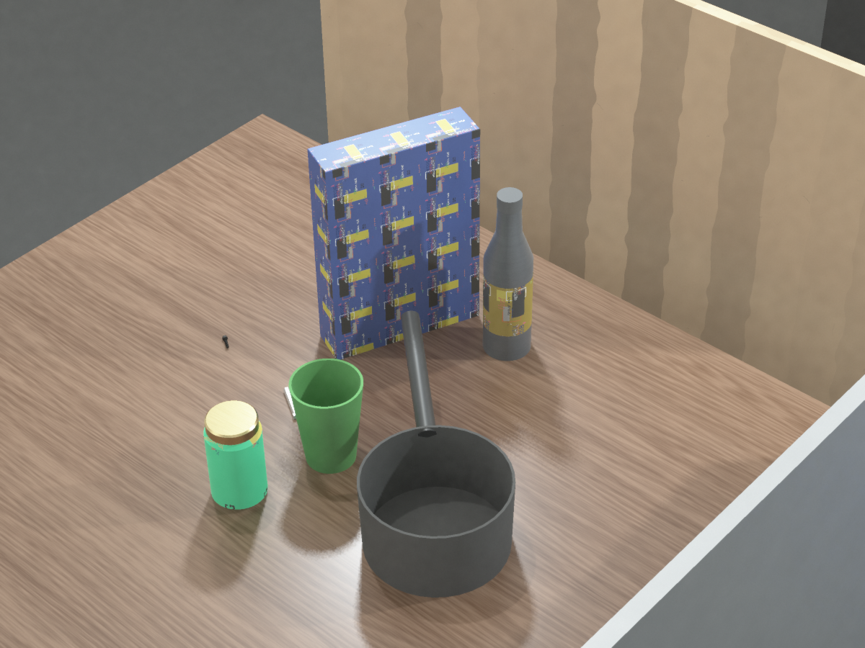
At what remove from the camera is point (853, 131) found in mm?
2085

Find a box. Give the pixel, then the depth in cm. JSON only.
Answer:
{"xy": [396, 230], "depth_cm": 212.0}

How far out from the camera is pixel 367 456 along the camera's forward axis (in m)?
1.942

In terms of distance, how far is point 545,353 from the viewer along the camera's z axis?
87.09 inches

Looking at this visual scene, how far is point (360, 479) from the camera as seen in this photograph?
1925mm

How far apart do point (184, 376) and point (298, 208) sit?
14.24 inches

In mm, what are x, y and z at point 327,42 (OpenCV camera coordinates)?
(-157, -421, 2672)

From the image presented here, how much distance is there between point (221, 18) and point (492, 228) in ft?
5.390

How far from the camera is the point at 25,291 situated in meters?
2.317

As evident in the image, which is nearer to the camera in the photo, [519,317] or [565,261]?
[519,317]

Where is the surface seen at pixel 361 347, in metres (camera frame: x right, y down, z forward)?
(-0.088, 0.029, 2.210)

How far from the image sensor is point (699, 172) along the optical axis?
2.286 m

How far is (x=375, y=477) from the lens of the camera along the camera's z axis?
197.3 centimetres

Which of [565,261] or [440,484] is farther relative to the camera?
[565,261]

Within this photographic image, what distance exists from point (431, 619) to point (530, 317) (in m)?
0.450

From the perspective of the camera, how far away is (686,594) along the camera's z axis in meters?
1.649

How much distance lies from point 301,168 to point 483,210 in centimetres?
28.3

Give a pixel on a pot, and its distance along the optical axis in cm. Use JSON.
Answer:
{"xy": [435, 497], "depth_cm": 201.9}

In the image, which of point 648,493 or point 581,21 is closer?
point 648,493
